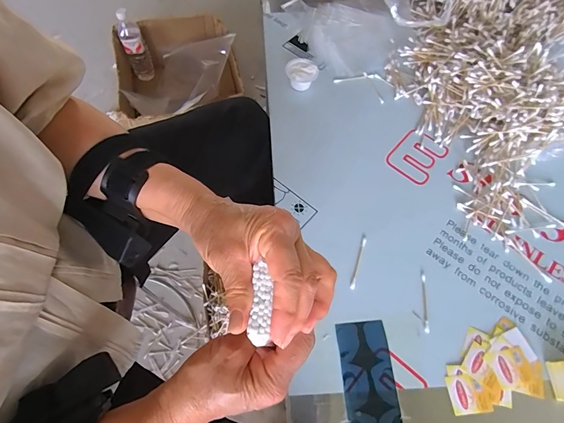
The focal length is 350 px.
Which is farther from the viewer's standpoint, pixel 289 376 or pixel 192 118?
pixel 192 118

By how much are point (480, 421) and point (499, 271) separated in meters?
0.185

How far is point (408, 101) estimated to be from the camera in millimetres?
595

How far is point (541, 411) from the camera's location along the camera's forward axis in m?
0.396

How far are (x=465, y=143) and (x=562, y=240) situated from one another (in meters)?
0.188

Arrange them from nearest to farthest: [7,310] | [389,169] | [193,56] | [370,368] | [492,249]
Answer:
[7,310], [370,368], [492,249], [389,169], [193,56]

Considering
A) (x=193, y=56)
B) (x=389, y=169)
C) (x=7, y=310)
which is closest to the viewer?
(x=7, y=310)

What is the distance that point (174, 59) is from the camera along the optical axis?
3.810 ft

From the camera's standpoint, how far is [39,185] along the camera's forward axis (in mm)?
238

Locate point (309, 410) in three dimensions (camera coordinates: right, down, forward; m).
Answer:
(0.030, 0.221, 0.388)

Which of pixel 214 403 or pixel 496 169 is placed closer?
pixel 214 403

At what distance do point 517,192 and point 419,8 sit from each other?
0.423 meters

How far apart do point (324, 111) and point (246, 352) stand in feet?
1.402

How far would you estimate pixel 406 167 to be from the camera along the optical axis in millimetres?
540

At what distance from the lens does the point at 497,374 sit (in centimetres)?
40.7

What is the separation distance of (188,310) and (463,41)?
0.799 metres

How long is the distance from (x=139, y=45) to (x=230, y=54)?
0.934 feet

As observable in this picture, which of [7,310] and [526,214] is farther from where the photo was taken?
[526,214]

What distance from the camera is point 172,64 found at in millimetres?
1151

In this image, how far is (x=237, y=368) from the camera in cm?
25.2

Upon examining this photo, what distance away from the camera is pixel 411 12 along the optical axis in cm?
68.2

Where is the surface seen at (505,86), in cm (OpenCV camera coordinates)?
(33.5, -18.7, 52.8)

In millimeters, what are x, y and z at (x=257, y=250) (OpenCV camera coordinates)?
(-18, 28, 249)
